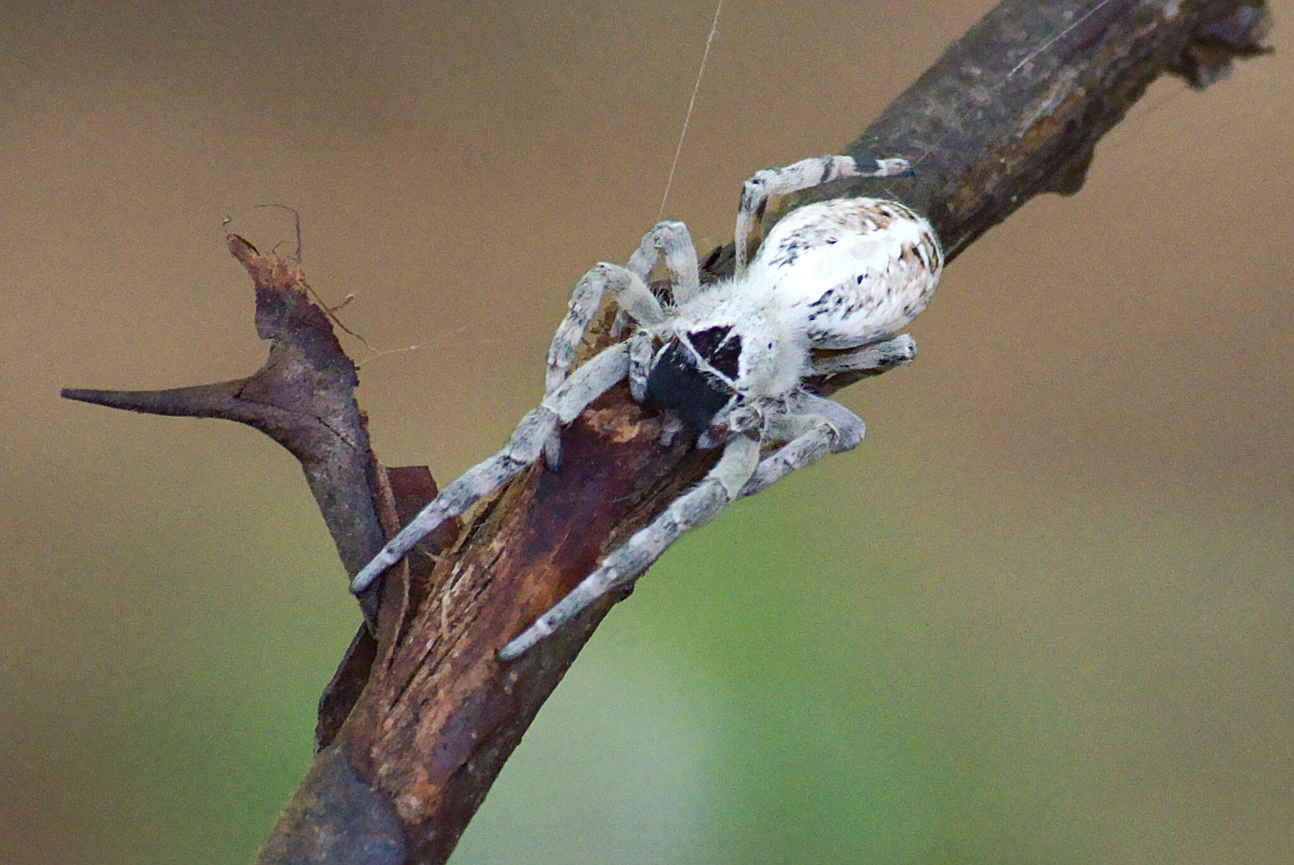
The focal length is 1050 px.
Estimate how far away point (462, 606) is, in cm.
3.8
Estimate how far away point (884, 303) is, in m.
0.048
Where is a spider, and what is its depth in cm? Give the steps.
Location: (723, 357)
Edges: (356, 591), (910, 213)
Size in the image = sqrt((910 - 356)^2 + (591 - 213)^2) = 671 px
Actual size ≈ 3.0 cm
Distance = focal length * actual size / size in the image = 1050 * 3.0 / 671 = 4.7 cm
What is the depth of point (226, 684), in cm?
5.2
